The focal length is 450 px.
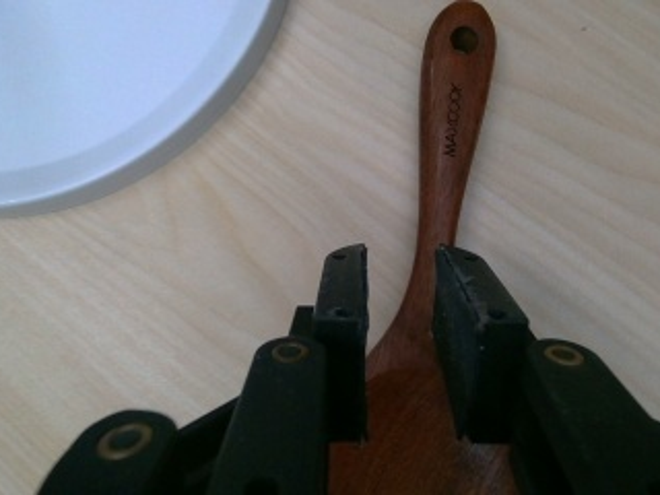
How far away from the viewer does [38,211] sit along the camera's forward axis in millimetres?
163

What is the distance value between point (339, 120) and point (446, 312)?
0.10 m

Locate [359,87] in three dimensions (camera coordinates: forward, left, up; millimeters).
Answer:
(162, -11, 58)

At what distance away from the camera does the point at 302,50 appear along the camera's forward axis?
166 millimetres

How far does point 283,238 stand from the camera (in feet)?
0.52

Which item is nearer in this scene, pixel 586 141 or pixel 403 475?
pixel 403 475

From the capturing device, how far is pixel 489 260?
15.0 cm

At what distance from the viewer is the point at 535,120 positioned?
0.15 meters

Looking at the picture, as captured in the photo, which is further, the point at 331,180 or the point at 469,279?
the point at 331,180

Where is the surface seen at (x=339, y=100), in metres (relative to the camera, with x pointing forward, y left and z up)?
(0.162, -0.004, 0.053)

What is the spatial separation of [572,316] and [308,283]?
90 millimetres

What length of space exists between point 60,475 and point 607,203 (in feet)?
0.54

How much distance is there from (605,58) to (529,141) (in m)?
0.04

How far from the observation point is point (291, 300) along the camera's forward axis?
154 millimetres

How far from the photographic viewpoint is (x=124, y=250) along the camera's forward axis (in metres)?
0.16

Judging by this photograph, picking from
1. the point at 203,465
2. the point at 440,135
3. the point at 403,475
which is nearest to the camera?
the point at 203,465

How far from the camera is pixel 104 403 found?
0.15 meters

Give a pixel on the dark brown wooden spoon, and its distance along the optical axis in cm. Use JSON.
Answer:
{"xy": [448, 155], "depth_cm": 14.4}
